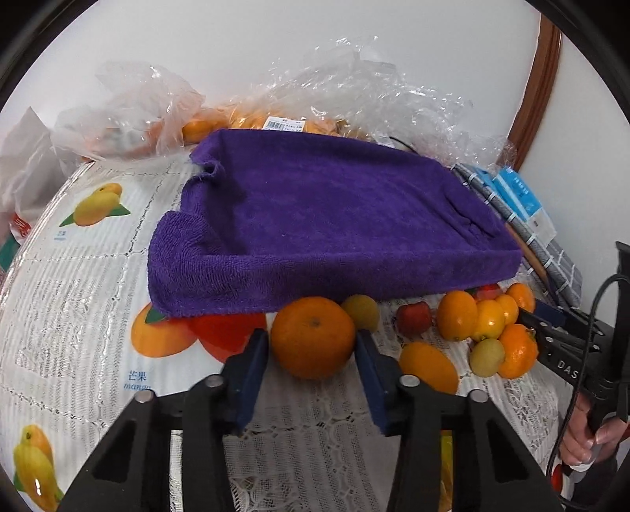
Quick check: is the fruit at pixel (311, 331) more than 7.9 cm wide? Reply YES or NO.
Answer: NO
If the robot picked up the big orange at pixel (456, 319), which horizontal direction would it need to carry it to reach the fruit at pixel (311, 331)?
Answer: left
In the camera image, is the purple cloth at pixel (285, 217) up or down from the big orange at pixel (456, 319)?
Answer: up
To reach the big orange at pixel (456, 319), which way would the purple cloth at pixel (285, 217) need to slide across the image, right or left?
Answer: right
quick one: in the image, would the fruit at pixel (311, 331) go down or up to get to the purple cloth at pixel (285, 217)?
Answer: up
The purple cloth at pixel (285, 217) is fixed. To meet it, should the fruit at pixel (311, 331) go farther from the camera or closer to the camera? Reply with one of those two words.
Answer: farther
